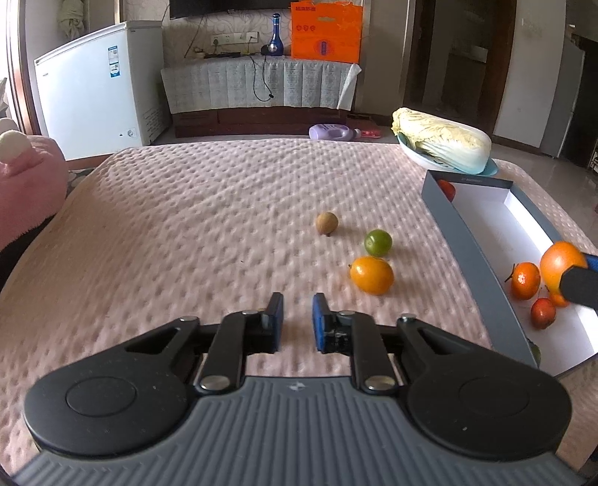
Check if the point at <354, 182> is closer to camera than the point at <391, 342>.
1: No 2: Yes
1
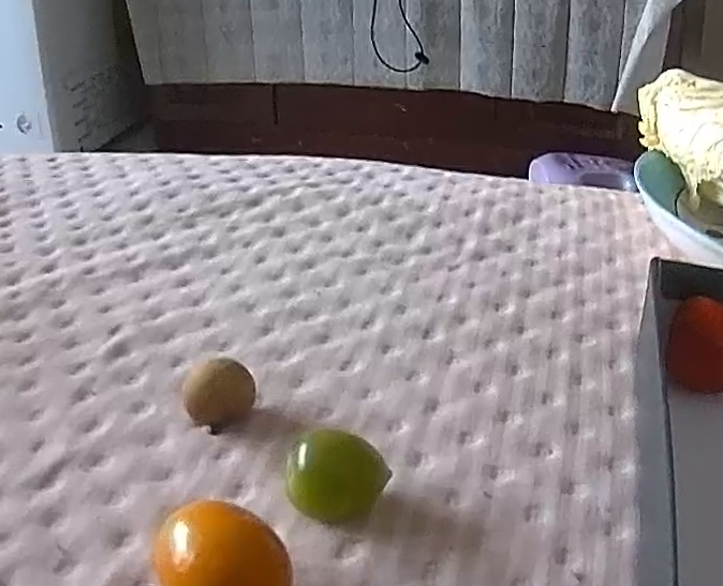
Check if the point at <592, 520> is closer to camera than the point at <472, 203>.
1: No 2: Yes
2
